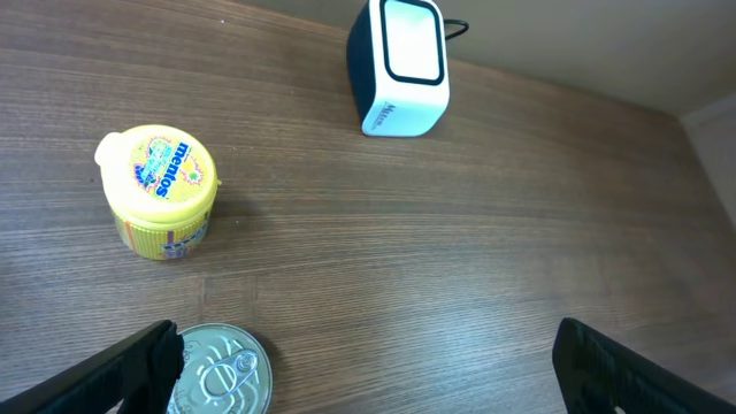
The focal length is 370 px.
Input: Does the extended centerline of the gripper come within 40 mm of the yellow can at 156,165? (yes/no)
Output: no
